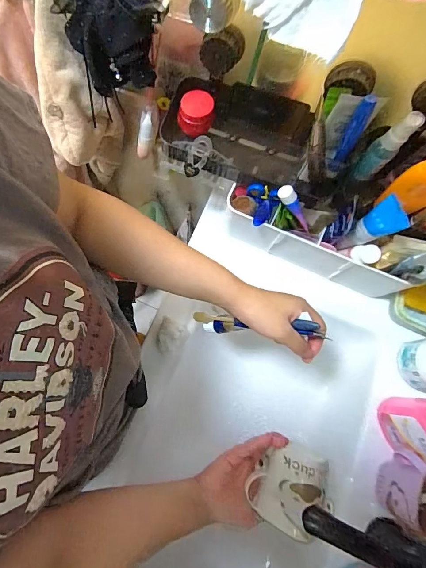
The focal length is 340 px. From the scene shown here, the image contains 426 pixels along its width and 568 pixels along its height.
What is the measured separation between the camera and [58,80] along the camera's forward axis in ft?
1.489

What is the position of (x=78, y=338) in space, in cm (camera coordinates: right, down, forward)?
(-12.0, 4.7, 28.2)

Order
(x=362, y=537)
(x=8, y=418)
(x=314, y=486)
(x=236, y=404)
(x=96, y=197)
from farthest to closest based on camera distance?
(x=236, y=404) > (x=314, y=486) > (x=362, y=537) > (x=96, y=197) > (x=8, y=418)

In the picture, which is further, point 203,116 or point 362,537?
point 203,116

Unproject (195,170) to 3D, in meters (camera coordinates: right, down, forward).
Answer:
(-0.033, -0.169, 0.507)

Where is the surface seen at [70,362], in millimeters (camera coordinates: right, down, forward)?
(-120, 64, 265)

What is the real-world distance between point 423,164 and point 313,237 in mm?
155

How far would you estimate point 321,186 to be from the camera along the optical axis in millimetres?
525

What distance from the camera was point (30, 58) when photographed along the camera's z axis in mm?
479

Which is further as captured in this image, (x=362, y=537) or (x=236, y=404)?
(x=236, y=404)

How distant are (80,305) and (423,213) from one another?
1.447ft

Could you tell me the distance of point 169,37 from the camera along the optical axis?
461 millimetres

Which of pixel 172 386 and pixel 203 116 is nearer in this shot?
pixel 203 116

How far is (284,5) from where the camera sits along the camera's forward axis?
0.255m

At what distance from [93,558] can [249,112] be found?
1.965 ft

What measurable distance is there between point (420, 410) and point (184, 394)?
38.0cm

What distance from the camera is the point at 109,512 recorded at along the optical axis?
0.373 meters

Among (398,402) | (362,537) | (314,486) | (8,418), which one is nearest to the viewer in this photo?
(8,418)

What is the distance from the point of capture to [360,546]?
41.8cm

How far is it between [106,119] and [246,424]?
1.985 feet

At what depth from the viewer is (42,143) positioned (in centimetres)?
27.6

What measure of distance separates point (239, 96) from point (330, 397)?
21.01 inches

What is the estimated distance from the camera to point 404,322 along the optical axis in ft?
1.967
